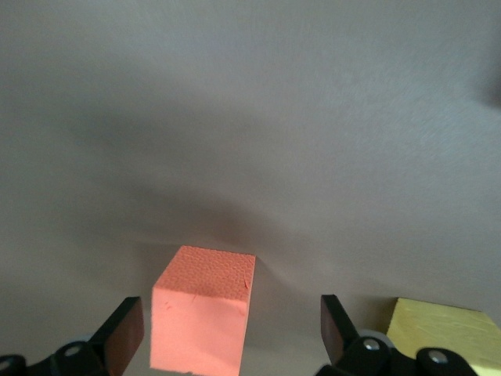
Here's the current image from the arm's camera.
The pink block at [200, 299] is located 3 centimetres from the end effector's fingertips.
